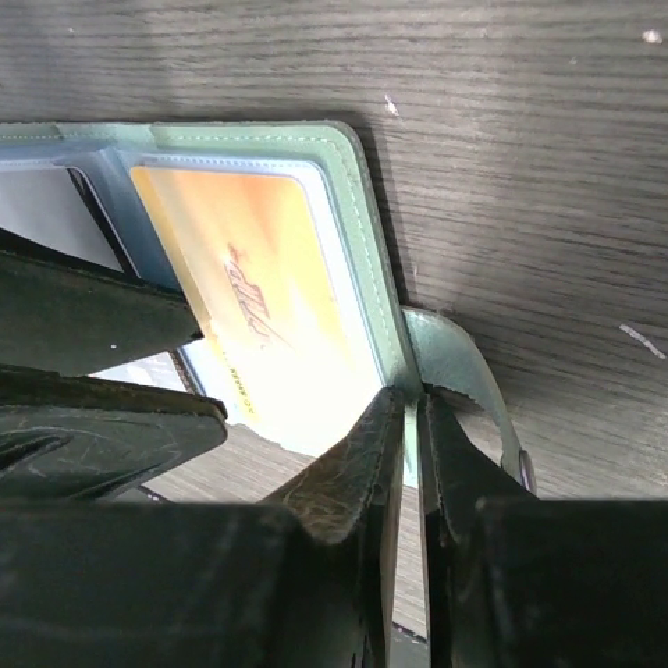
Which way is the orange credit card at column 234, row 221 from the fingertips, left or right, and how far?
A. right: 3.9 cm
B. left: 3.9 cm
B
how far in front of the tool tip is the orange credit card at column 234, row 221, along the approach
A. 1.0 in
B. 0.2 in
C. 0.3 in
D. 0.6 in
A
